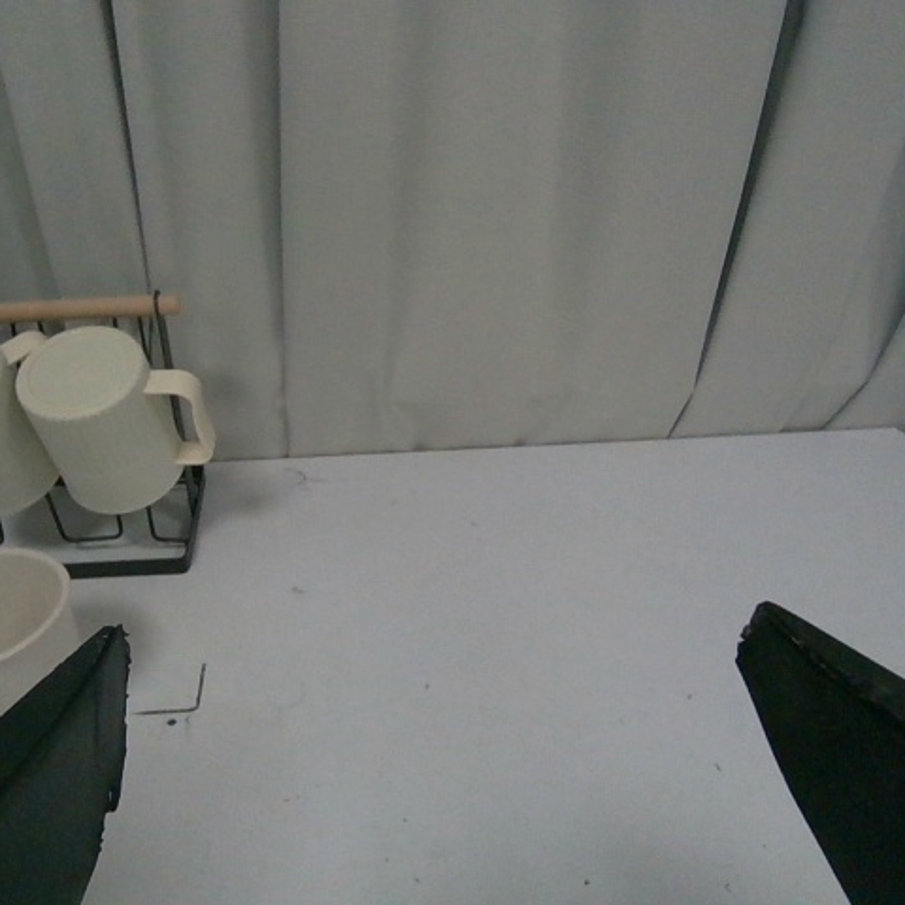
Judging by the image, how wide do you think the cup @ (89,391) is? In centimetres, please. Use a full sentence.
In reality, the cup @ (89,391) is 9.4 cm wide.

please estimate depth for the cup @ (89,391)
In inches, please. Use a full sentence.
Looking through the camera, the cup @ (89,391) is about 16.6 in away.

